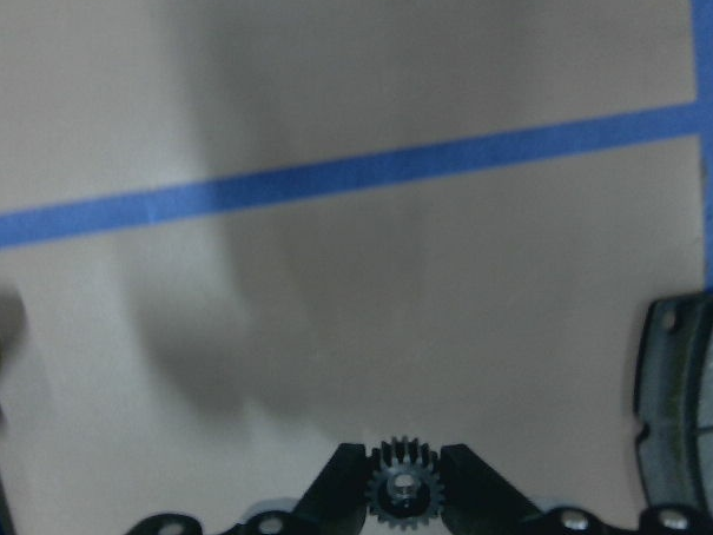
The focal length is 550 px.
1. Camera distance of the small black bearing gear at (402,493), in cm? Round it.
Around 14 centimetres.
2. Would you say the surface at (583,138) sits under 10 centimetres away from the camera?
no
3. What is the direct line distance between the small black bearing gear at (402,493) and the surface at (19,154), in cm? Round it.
It's about 14 centimetres.
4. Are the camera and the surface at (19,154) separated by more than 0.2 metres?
no
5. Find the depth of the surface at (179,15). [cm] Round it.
Around 15 centimetres.
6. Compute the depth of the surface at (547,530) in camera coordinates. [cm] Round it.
It's about 10 centimetres away.
